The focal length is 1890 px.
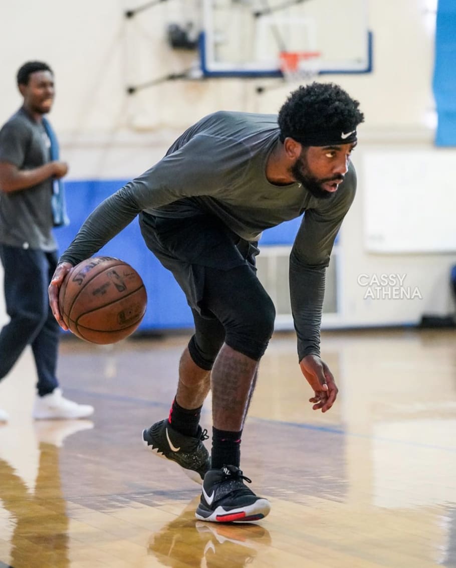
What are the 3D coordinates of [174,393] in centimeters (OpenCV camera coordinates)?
(-33, 67, 1160)

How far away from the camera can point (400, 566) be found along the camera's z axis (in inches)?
174

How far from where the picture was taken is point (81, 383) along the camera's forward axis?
12977 millimetres

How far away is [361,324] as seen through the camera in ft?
68.1

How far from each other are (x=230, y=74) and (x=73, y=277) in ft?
40.9

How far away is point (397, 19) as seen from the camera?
20.9m

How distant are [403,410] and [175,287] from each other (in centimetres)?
974

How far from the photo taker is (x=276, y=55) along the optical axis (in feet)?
61.1

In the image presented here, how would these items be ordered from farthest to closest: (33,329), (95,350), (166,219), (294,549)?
(95,350) > (33,329) > (166,219) > (294,549)

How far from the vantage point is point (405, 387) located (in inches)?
455

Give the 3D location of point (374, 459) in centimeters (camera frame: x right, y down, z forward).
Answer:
(56, 67, 725)

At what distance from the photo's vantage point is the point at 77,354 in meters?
17.1

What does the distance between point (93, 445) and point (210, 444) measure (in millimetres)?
548

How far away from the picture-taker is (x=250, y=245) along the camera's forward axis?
6215mm

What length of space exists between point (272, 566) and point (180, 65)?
15599 mm

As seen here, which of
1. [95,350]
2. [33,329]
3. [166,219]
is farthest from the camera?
[95,350]

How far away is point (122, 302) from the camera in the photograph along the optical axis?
574cm

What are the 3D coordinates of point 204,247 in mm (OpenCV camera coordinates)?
(-72, -109, 5746)

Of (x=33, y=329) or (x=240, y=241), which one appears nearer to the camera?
(x=240, y=241)

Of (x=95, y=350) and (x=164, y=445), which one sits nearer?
(x=164, y=445)

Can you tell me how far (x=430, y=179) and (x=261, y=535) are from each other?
52.9 feet

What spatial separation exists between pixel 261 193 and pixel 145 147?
47.2ft

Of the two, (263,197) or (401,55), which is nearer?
(263,197)
